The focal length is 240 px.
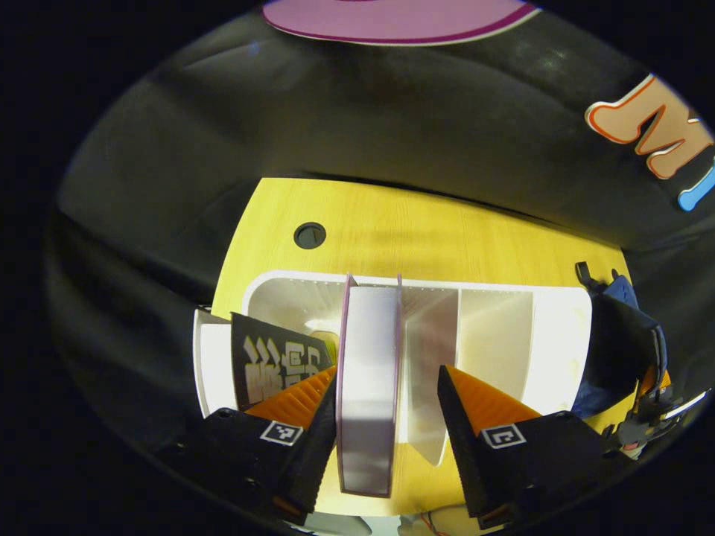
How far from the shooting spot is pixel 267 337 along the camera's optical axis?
13.1 cm

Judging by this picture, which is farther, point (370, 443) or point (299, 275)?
point (299, 275)

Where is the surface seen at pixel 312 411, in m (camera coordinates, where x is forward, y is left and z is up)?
(0.086, 0.023, -0.070)

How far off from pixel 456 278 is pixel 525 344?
179 mm

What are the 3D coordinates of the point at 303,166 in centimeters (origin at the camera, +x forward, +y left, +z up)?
(34.9, 9.3, 18.5)

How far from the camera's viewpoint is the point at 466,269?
0.35 metres

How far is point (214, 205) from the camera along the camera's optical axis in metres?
0.37

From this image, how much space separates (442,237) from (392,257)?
0.328 feet

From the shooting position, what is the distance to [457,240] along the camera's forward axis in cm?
37.7

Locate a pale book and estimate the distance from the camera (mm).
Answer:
(366, 388), 97 mm

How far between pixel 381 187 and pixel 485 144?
207mm

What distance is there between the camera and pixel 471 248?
1.221 ft

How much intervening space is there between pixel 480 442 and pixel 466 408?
0.03 m

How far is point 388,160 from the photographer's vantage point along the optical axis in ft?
1.02

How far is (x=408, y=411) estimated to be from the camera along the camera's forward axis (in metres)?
0.25

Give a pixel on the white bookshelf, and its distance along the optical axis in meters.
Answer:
(561, 336), 0.174 meters

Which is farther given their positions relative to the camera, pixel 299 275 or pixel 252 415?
pixel 299 275

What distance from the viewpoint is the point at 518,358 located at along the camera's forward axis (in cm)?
18.9

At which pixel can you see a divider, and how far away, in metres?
(431,364), 0.207 metres

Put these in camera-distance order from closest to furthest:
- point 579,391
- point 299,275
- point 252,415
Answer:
point 252,415, point 299,275, point 579,391

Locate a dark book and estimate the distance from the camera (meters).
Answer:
(278, 362), 0.138 meters
